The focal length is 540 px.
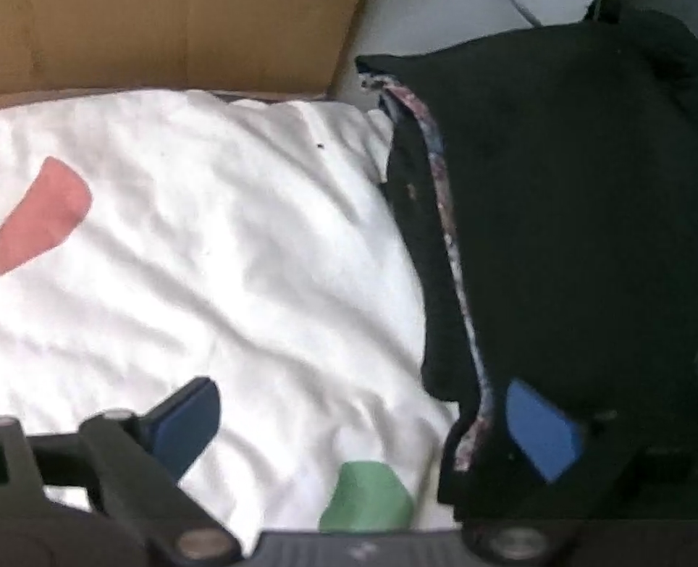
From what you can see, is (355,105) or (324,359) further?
(355,105)

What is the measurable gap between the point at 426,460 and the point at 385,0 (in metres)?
0.30

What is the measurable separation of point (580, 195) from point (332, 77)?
0.21 m

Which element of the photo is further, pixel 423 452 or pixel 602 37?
pixel 602 37

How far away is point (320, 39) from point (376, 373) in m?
0.23

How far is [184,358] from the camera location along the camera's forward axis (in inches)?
9.94

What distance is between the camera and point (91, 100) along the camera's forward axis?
1.057 feet

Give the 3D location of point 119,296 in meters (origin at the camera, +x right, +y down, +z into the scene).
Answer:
(-0.121, 0.008, 0.260)

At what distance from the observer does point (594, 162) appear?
303 millimetres

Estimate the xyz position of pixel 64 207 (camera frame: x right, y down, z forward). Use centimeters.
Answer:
(-17.0, -4.2, 27.9)

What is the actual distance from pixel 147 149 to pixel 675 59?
0.43 metres

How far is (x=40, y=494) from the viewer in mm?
64

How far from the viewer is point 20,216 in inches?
10.59

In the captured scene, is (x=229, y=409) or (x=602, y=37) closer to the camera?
(x=229, y=409)

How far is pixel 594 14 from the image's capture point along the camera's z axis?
0.39m

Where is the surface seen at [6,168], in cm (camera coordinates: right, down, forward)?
(-22.3, -6.9, 28.3)

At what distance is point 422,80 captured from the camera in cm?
30.5

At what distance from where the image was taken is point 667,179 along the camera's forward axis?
0.33 metres

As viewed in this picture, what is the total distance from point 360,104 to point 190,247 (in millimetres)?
181

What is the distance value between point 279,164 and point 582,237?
19.1cm

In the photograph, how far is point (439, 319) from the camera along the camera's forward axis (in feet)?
0.91
